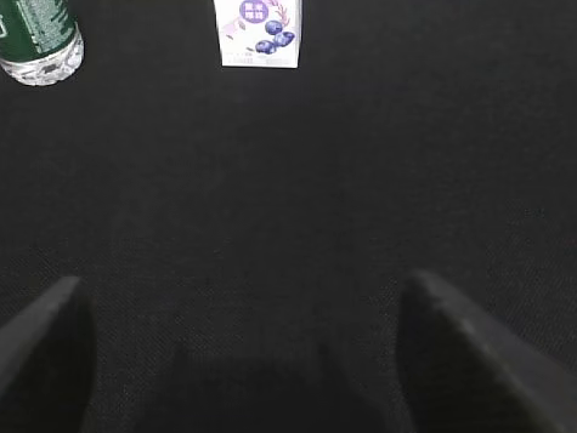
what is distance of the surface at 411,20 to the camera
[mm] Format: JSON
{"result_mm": 416}

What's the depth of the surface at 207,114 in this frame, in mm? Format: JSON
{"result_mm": 372}

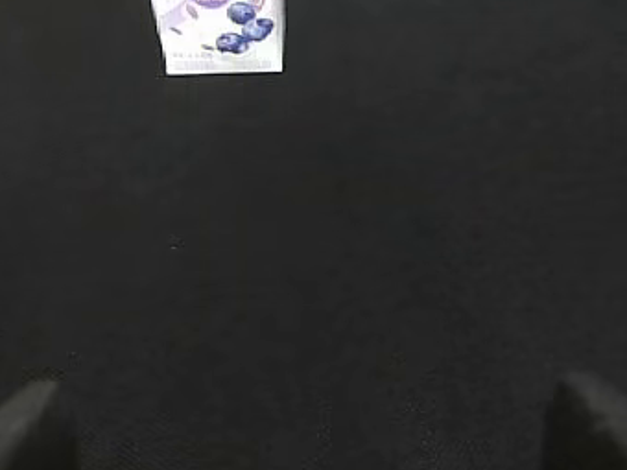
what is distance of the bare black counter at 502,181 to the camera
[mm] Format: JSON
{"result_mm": 355}

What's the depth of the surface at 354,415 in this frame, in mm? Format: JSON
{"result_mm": 297}

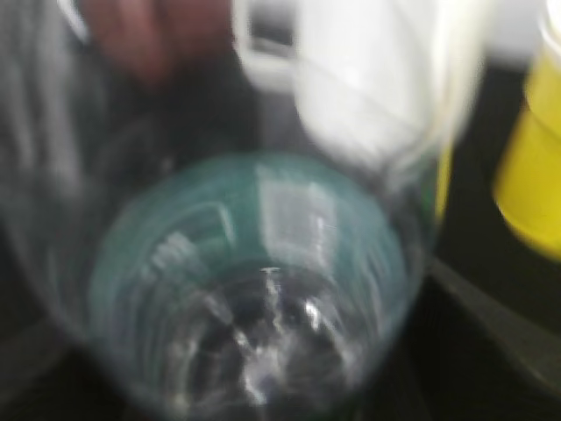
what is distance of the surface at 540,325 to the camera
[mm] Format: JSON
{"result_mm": 134}

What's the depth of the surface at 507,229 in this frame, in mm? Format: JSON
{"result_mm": 154}

